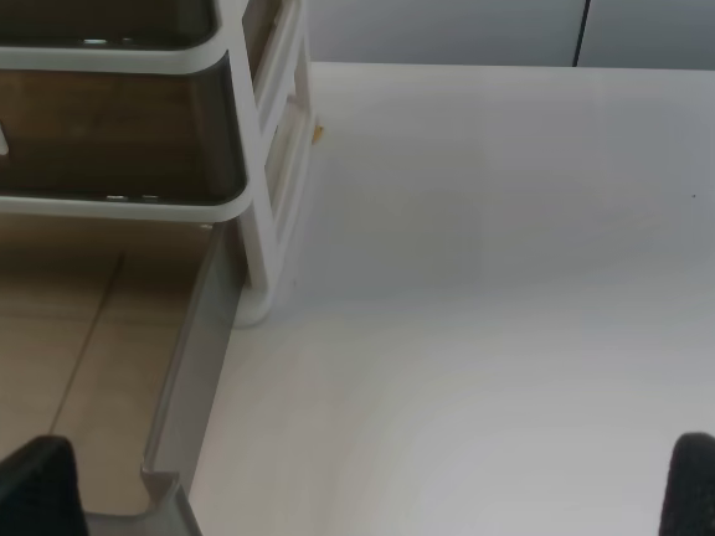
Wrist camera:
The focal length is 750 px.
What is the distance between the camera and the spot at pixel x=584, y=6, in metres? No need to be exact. It's 0.69 meters away.
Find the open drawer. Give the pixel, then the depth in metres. x=57, y=340, 0.45 meters
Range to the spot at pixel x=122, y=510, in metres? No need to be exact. Approximately 0.38 meters.
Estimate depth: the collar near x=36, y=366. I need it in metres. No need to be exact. I can't tell, because I don't see any collar.
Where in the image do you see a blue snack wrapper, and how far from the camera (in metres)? This photo doesn't show any blue snack wrapper.
